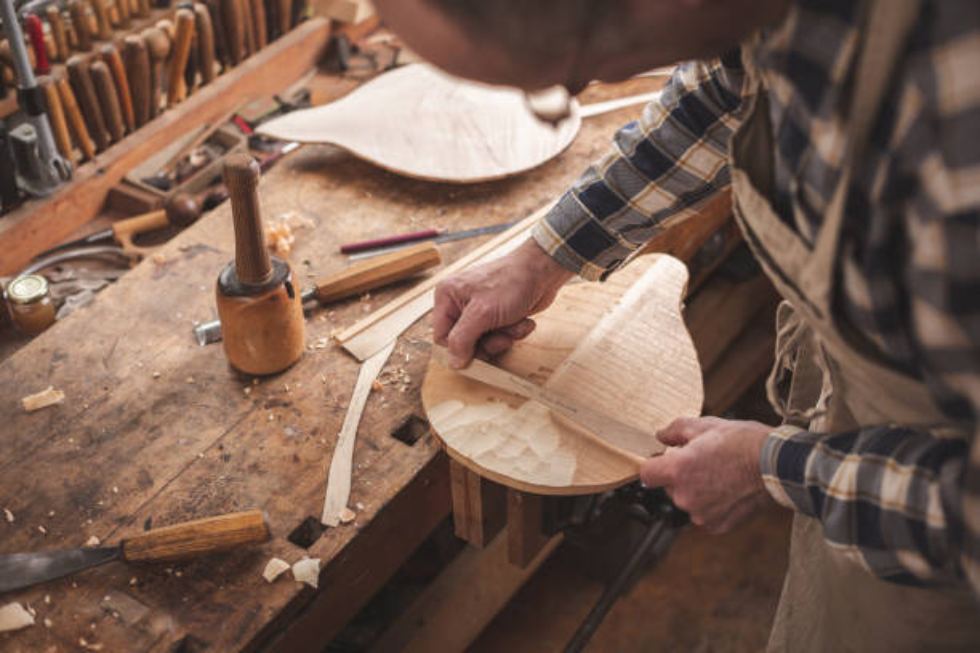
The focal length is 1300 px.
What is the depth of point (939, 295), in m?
0.848
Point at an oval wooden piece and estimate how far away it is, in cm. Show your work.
Pixel: (431, 128)
Edges: (268, 122), (575, 135)
Size in the image = √((575 - 268)² + (135 - 122)²) = 307 px
Real size ≈ 36.2 cm
Depth = focal length · real size / size in the image = 1300 · 36.2 / 307 = 153.3 cm
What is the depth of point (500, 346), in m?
1.239
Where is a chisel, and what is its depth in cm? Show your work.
Pixel: (351, 282)
Edges: (194, 336), (437, 250)
Size in the image = √((437 - 194)² + (336 - 250)²) = 258 px
Real size ≈ 26.7 cm
Depth = focal length · real size / size in the image = 1300 · 26.7 / 258 = 134.5 cm
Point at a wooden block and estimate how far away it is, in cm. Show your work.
Pixel: (476, 506)
Edges: (461, 464), (489, 541)
Size in the image = √((489 - 461)² + (541 - 464)²) = 82 px
Real size ≈ 7.9 cm
Depth = focal length · real size / size in the image = 1300 · 7.9 / 82 = 125.2 cm
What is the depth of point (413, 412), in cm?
123.2
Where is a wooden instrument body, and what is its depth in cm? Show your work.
Pixel: (586, 370)
Edges: (458, 460), (686, 284)
Size in the image = √((686 - 458)² + (460 - 284)²) = 288 px
Real size ≈ 27.1 cm
Depth = focal length · real size / size in the image = 1300 · 27.1 / 288 = 122.3 cm
